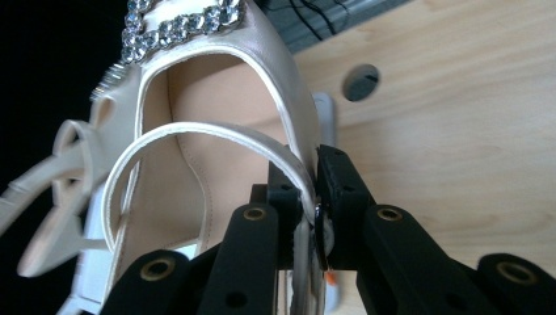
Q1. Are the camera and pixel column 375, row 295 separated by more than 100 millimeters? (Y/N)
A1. N

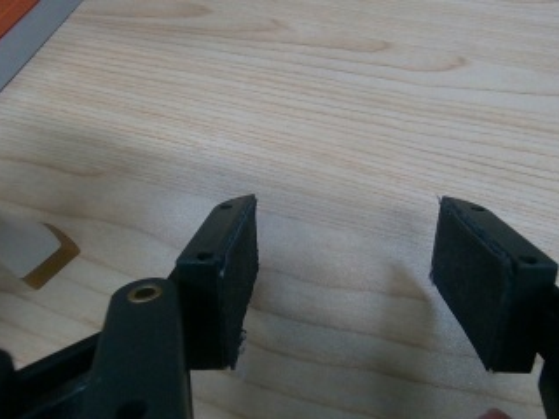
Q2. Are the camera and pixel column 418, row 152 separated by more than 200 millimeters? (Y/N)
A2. N

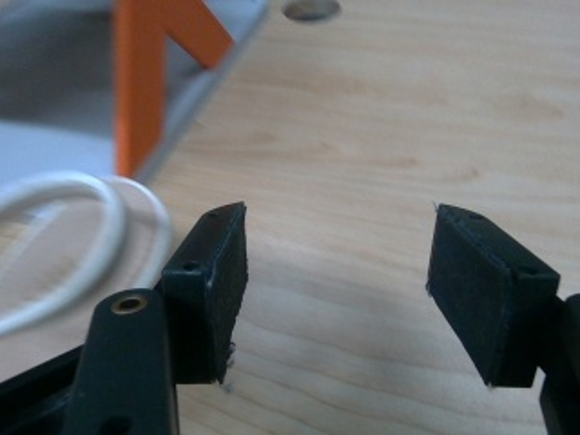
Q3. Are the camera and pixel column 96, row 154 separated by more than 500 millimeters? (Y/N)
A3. N

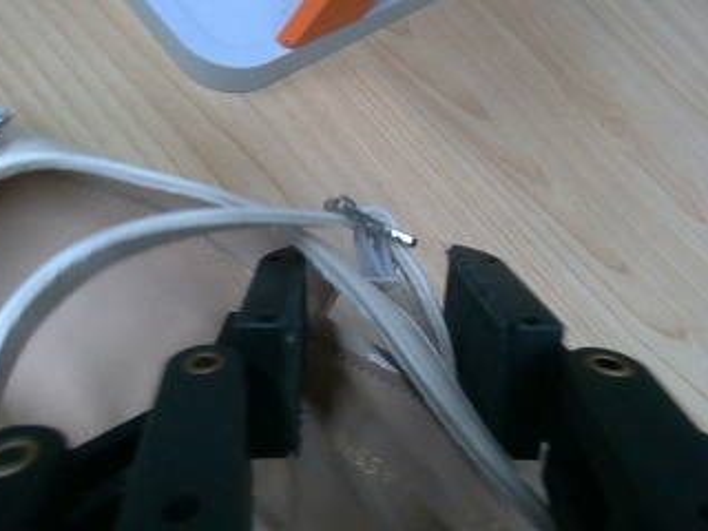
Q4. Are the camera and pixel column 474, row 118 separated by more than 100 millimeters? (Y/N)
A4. Y

